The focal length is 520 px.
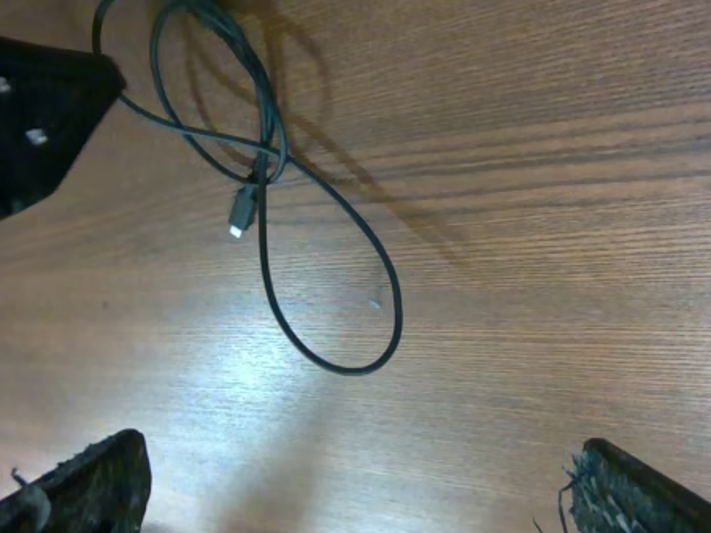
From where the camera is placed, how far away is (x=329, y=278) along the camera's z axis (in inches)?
11.72

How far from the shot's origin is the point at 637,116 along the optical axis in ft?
0.657

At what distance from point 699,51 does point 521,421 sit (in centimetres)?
19.0

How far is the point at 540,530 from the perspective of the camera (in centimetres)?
29.8

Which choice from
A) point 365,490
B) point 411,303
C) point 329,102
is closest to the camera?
point 329,102

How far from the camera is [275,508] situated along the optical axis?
407mm

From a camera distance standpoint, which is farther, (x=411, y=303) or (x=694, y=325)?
(x=411, y=303)

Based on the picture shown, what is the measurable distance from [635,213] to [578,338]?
6.6 cm

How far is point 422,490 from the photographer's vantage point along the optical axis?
0.328 meters

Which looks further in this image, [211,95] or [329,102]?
[211,95]

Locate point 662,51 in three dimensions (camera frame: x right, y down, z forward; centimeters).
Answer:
(11.5, -8.0, 18.9)

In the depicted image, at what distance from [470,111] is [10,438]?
624mm

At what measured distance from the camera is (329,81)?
0.253 m

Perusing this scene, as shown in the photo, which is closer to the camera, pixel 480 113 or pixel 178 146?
pixel 480 113

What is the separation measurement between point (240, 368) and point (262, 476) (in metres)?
0.099

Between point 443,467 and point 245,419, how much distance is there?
0.152 m

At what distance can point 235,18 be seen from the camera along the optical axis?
26.3 centimetres

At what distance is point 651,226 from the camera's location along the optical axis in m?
0.212

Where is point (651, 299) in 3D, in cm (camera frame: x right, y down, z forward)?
(13.0, 1.4, 22.2)

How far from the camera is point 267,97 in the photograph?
0.877 ft

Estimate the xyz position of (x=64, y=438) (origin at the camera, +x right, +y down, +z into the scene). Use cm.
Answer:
(-29.5, 17.5, 52.4)

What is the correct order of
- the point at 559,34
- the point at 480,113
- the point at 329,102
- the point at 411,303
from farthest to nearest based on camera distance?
the point at 411,303, the point at 329,102, the point at 480,113, the point at 559,34

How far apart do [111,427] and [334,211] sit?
0.337m
